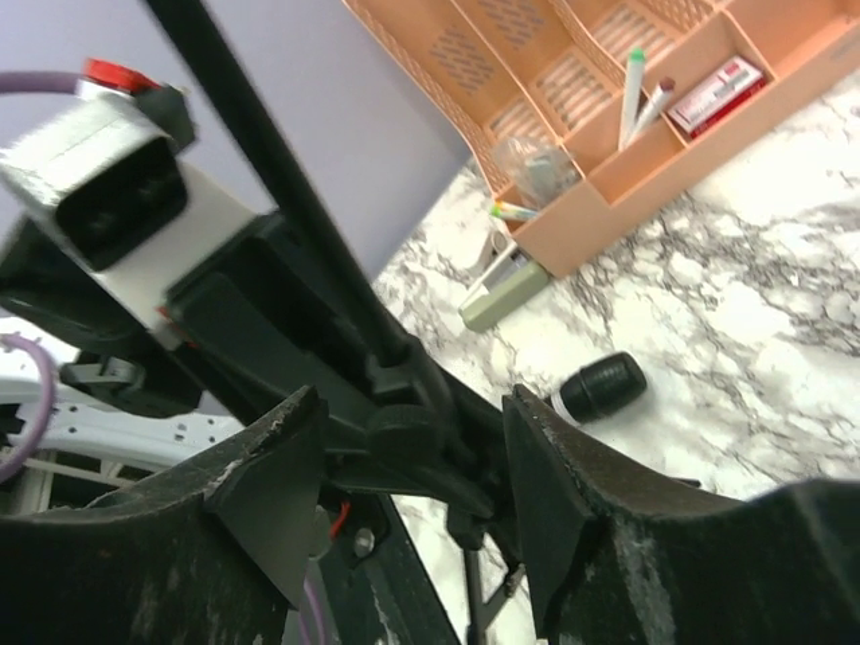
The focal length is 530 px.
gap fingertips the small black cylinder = 30.7 cm
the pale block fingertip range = 41.8 cm
